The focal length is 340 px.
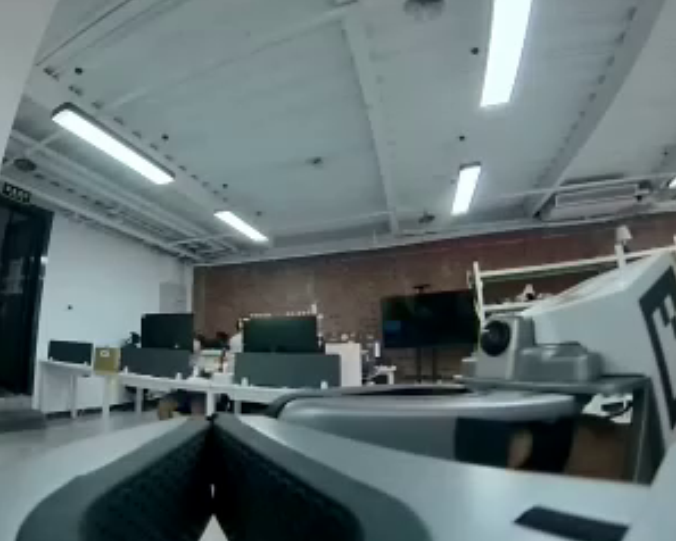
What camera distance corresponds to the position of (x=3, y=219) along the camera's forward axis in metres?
2.942

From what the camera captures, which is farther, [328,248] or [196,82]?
[328,248]

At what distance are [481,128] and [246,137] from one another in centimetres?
225.8

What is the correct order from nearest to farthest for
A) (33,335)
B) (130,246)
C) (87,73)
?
(87,73) < (33,335) < (130,246)

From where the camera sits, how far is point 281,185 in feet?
13.196

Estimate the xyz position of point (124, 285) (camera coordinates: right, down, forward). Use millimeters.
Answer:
(-3190, 251, 4473)

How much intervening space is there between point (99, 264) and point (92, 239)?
38.6 cm

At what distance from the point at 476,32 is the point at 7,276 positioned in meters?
5.408

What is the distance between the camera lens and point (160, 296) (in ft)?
16.310

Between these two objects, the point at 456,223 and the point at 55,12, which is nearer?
the point at 55,12

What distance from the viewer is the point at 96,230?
13.203ft

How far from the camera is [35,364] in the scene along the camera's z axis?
9.549 ft

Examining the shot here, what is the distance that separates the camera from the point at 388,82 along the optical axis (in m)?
2.559

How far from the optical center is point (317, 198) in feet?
14.794

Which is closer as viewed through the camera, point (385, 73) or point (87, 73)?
point (87, 73)

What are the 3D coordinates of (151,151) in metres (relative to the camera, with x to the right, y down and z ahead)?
(-1.756, -1.201, 2.872)

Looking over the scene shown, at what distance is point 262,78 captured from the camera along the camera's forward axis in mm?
2299

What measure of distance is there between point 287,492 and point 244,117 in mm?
3030

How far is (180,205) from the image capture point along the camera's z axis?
13.553ft

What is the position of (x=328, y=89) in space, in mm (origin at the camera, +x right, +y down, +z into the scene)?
(-6, -1405, 2548)

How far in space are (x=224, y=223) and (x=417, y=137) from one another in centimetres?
294.6

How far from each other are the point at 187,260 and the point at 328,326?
2.572 m

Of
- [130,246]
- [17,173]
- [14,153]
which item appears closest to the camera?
[14,153]
